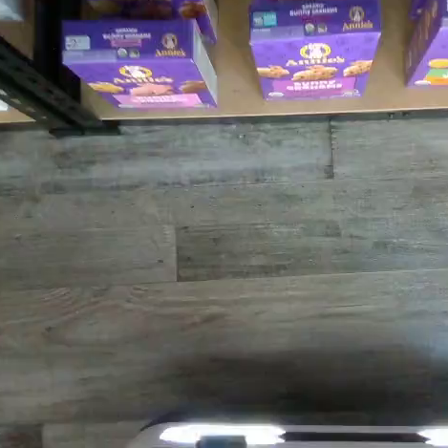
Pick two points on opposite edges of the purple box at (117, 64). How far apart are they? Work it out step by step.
True size ≈ 17.6 cm
Opposite edges: (65, 64), (211, 64)
Size in the image = 211 - 65 = 146 px
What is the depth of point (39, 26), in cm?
74.9
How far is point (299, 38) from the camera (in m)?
0.61
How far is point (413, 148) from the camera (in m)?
0.87
